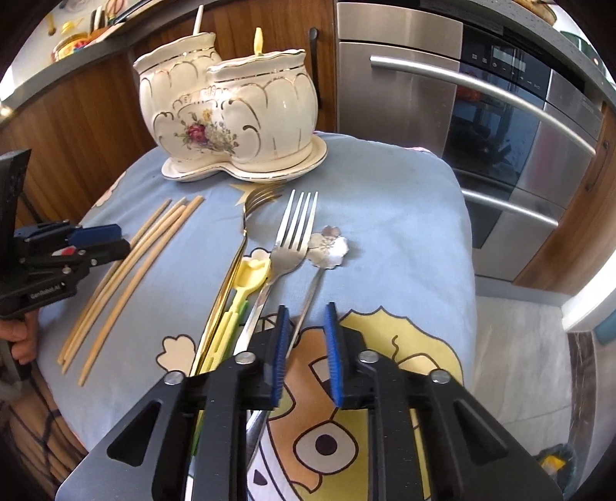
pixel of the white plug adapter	can't see any white plug adapter
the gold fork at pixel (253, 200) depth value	7.6 inches
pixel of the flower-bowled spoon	(329, 246)
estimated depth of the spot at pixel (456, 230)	6.4 inches
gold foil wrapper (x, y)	not in the image
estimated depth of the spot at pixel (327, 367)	4.4 inches
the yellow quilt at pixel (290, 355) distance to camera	no yellow quilt in view
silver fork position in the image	(296, 227)
